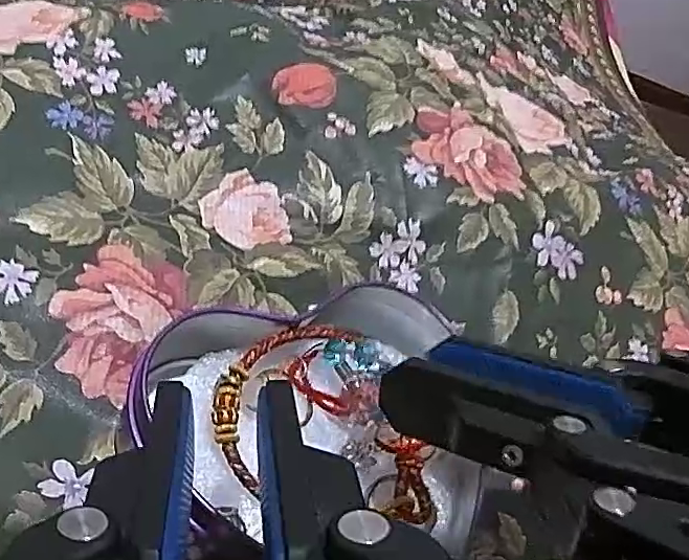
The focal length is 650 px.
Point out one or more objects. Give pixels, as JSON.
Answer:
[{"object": "braided bracelet", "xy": [231, 420]}]

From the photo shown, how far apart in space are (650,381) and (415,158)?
142 millimetres

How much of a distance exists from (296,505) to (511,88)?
31.5 centimetres

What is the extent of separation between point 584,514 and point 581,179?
0.789 ft

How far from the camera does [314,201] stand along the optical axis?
0.241 meters

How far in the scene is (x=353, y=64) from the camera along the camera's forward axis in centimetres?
27.7

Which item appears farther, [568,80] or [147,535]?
[568,80]

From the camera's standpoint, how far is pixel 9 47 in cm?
22.6

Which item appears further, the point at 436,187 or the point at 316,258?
the point at 436,187

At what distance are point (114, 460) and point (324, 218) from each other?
15.8 cm

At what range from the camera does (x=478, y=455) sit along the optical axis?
12.4 centimetres

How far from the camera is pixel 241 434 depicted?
159 mm

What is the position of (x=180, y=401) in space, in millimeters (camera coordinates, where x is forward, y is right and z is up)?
(109, -28, -22)

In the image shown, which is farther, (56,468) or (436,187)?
(436,187)

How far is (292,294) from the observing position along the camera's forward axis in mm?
217

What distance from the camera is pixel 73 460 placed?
15.6 centimetres

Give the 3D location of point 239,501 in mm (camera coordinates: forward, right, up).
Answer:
(150, -24, -55)

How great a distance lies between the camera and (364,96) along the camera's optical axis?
0.269 meters
